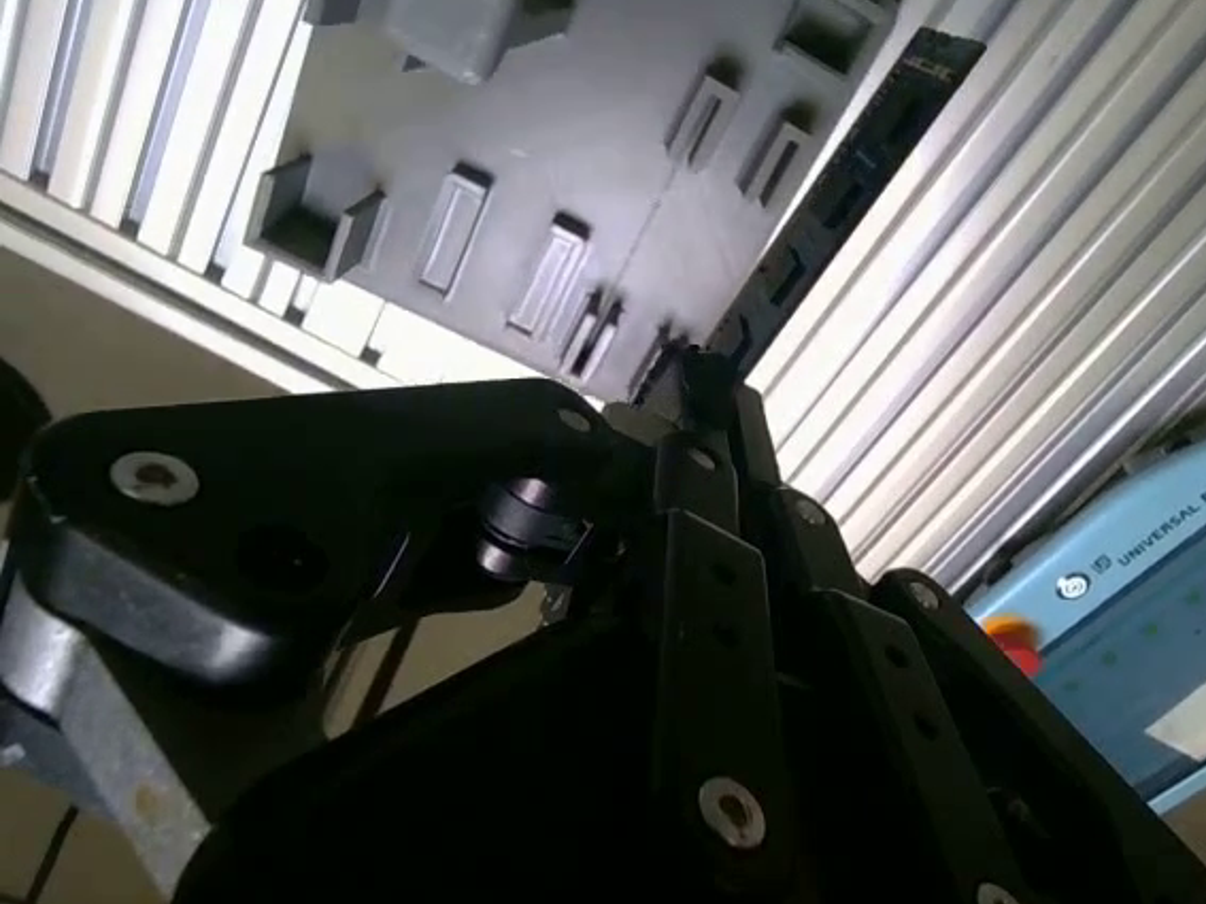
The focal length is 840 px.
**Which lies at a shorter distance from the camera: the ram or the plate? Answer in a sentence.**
In the depth comparison of the ram and the plate, the closer one is the ram.

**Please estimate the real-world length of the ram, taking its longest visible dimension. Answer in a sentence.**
The actual length of the ram is close to 66 mm.

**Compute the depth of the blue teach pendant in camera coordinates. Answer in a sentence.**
In camera coordinates, the blue teach pendant has a depth of 440 mm.

